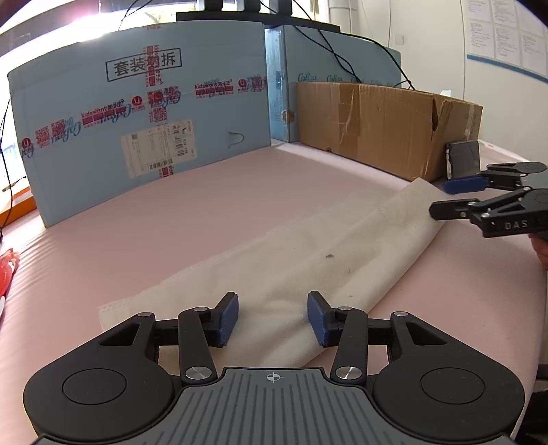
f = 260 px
Operator: Say the depth of point [420, 87]. Roughly is fine. Tell me briefly.
Robot: The z-distance from the camera to point [420, 87] is 1.59 m.
Operator: Measure how far point [482, 216] and the large blue box at [144, 130] are from each other. Roughly is fine. Use a full sentence.
Robot: The estimated distance from the large blue box at [144, 130] to point [482, 216] is 0.46 m.
Operator: Give me the range from the camera to the white cloth shopping bag at [308, 260]. Roughly is fine. Use a full sentence.
Robot: The scene depth at the white cloth shopping bag at [308, 260] is 0.19 m.
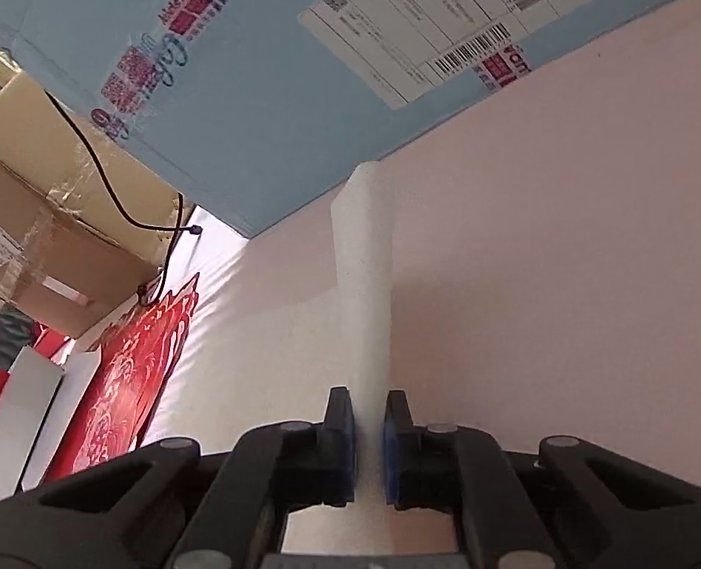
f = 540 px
Operator: Say the depth of point [24, 66]. Roughly is fine. Tell me briefly.
Robot: The z-distance from the camera to point [24, 66] is 0.28 m.
Operator: Measure how far point [125, 25] and point [91, 201] are from each other. Roughly is fine. Tell me briefly.
Robot: The estimated distance from point [91, 201] to point [125, 25] is 0.39 m.
Operator: Give me the range from the camera to point [543, 31]. Roughly is fine. Tell me briefly.
Robot: The scene depth at point [543, 31] is 0.20 m.
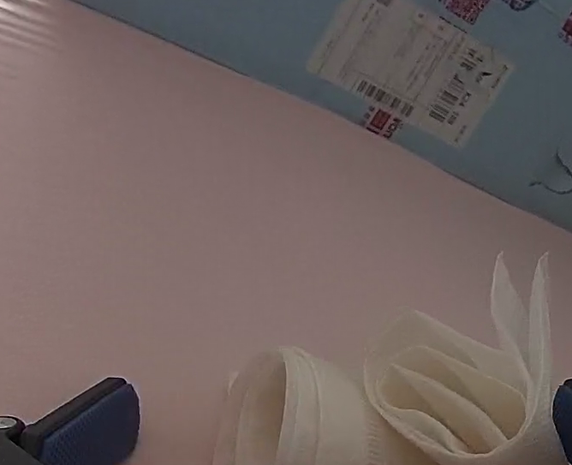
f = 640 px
Operator: Say the depth of point [58, 152]. Roughly is fine. Tell me briefly.
Robot: The z-distance from the camera to point [58, 152] is 0.24 m.
Operator: Measure how far point [4, 292] and the shopping bag at [390, 444] are from each other. Roughly is fine. Use a full sentence.
Robot: The estimated distance from the shopping bag at [390, 444] to point [4, 292] is 0.11 m.
Operator: Give me the range from the camera to point [184, 382]. Roughly is fine. Tell me briefly.
Robot: The scene depth at point [184, 382] is 0.18 m.
